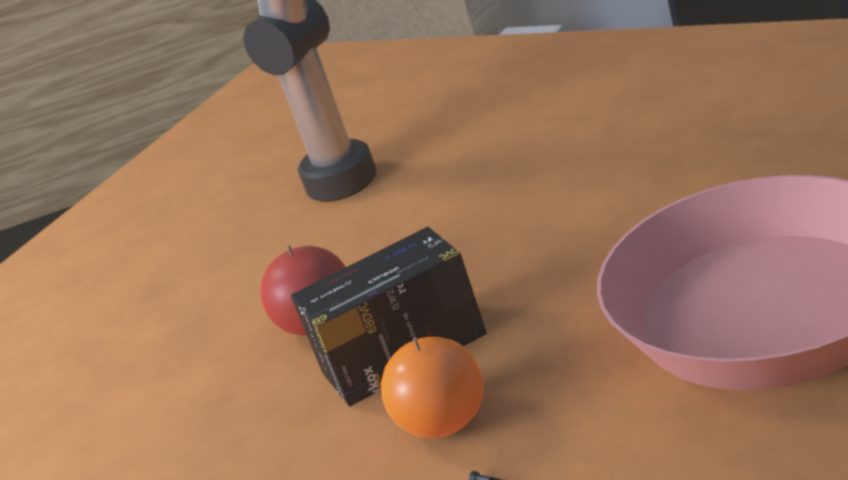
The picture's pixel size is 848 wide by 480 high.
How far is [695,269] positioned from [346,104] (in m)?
0.629

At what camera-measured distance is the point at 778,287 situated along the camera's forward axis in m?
0.997

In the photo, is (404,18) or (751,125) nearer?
(751,125)

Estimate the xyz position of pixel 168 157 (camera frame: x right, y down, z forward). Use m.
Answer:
(-0.310, -0.100, 1.584)

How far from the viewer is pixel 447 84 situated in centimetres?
152.5

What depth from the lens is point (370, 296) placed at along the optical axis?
3.303 feet

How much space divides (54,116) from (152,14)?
0.383 metres

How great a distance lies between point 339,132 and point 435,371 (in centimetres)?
46.4

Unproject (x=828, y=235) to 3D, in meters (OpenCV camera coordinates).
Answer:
(0.320, -0.004, 1.031)

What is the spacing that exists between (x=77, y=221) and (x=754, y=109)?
2.507 feet

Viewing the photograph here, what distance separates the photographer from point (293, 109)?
4.340 ft

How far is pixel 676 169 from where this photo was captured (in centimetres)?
120.2

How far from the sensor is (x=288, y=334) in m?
1.154

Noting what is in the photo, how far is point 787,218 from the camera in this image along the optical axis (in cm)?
105.1

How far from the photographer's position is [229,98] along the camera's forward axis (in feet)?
5.558

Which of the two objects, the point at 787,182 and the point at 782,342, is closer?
the point at 782,342

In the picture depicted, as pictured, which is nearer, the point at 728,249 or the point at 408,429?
the point at 408,429
